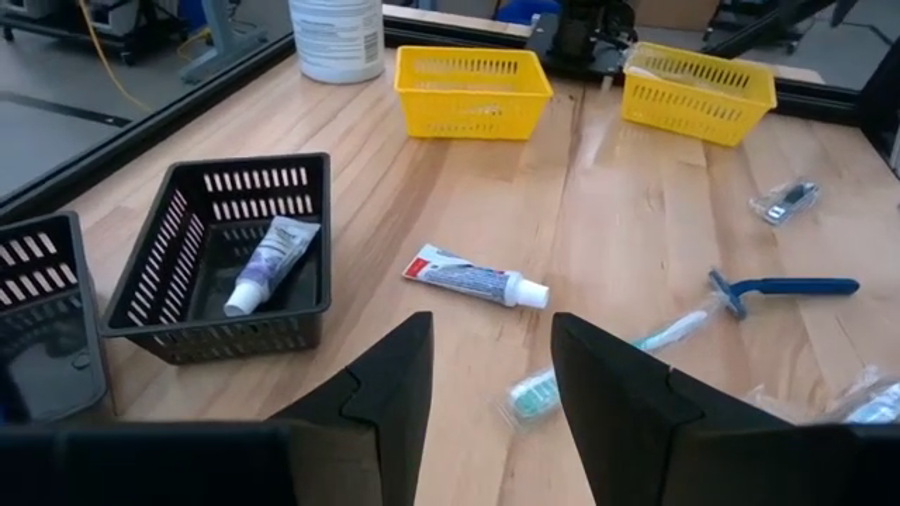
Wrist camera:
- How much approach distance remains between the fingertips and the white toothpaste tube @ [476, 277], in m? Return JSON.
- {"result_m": 0.192}
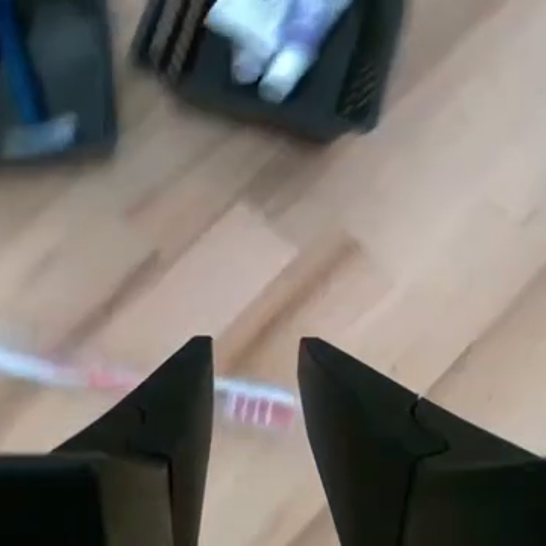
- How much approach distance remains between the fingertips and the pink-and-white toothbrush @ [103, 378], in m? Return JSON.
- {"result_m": 0.118}
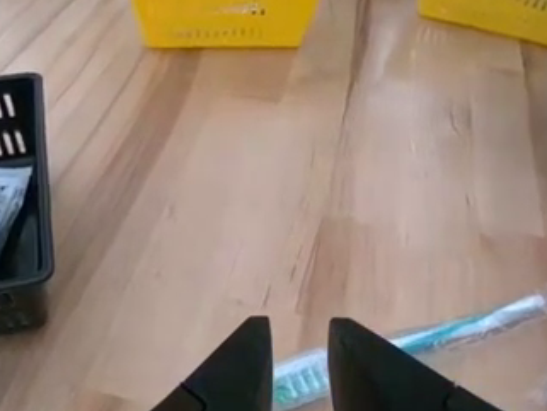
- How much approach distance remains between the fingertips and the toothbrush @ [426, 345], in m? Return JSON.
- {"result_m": 0.144}
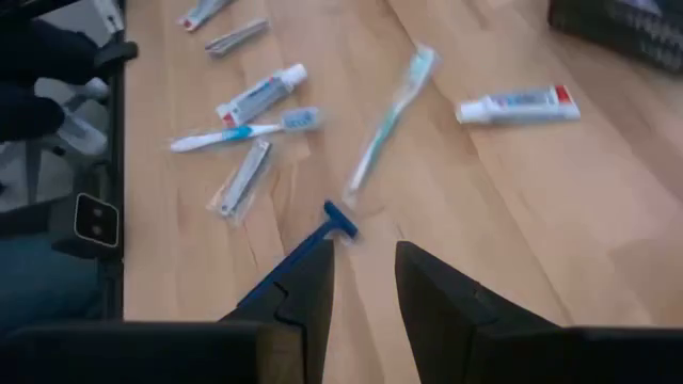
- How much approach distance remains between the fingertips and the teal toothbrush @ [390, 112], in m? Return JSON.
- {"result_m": 0.242}
